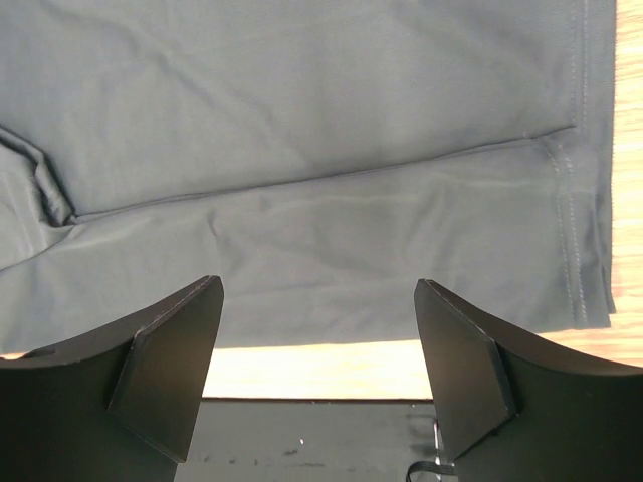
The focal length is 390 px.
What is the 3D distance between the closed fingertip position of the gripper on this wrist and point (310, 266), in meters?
0.137

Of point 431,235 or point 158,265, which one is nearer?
point 431,235

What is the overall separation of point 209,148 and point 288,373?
7.21 inches

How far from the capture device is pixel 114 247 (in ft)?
1.056

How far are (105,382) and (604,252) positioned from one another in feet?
0.890

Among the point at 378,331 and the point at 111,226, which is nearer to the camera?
the point at 378,331

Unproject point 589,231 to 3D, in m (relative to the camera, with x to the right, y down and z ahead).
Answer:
(0.163, -0.006, 0.239)

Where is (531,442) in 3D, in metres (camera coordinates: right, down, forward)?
(0.037, 0.036, 0.068)

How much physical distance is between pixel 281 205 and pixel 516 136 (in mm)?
158

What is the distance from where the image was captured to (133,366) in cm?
8.3

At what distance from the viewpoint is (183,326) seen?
0.368 ft

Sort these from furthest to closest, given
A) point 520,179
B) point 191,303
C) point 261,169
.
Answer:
1. point 261,169
2. point 520,179
3. point 191,303

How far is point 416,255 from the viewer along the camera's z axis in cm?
26.7

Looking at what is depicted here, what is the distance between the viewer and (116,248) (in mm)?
322

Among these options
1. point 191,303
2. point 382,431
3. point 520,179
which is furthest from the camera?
point 382,431

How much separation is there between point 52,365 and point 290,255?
22.7cm

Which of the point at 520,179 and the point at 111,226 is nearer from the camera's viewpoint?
the point at 520,179

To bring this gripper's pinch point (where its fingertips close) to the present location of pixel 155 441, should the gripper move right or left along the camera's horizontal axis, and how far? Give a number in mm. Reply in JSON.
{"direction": "left", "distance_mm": 38}

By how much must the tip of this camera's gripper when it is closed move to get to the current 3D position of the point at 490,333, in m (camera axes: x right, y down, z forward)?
(0.042, 0.004, -0.058)

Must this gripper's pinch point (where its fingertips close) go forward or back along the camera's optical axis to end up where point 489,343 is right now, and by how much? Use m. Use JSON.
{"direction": "back", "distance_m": 0.064}

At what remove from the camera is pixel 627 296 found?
24.3 centimetres

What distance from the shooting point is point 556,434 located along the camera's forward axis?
6.2cm

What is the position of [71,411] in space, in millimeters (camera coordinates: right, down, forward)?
(-41, 28, 63)

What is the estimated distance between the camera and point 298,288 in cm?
29.3

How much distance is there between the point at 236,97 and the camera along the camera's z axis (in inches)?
10.54

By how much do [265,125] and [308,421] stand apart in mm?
233
